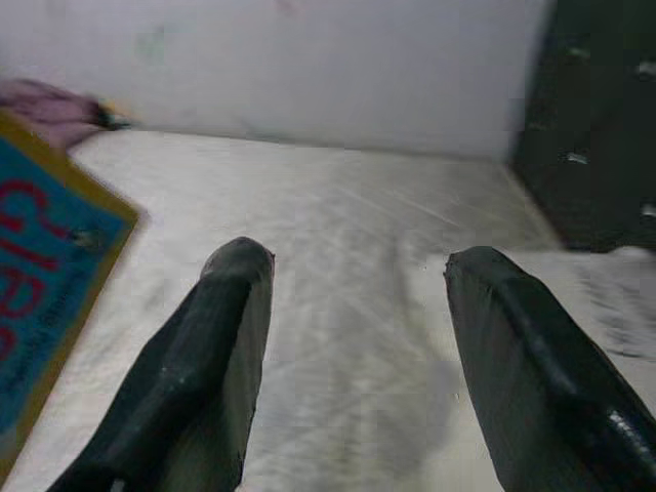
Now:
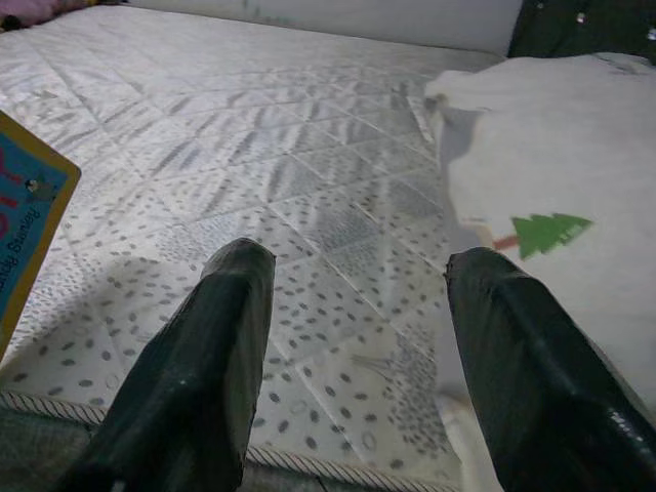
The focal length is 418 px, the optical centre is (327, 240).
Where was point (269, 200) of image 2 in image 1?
hidden
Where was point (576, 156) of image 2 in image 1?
out of view
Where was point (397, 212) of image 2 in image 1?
[380, 478]
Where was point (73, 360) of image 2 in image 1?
out of view
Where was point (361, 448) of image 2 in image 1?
out of view
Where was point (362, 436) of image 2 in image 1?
out of view
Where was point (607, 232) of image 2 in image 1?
out of view
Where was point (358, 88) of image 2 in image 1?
[349, 240]
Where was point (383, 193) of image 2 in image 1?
[366, 440]
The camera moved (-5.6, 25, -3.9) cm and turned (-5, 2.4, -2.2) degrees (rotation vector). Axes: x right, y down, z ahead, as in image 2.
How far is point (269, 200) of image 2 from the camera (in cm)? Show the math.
Same point in image 1: hidden, so can't triangulate
Estimated depth ≈ 48.9 cm
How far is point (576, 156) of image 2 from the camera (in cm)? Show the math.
Same point in image 1: out of view, so can't triangulate
Estimated depth ≈ 32.2 cm
